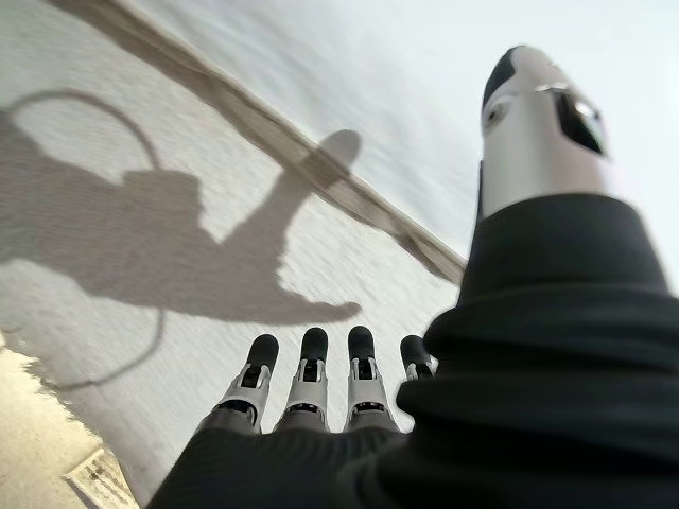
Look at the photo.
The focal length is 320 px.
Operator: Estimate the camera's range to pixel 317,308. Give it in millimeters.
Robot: ~194mm
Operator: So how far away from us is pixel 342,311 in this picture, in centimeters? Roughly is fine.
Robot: ~20cm
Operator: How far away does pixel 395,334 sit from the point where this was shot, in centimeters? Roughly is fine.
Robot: ~20cm
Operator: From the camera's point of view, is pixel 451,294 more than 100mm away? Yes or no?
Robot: yes
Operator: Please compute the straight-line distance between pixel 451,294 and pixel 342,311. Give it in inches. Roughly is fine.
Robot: ~3in
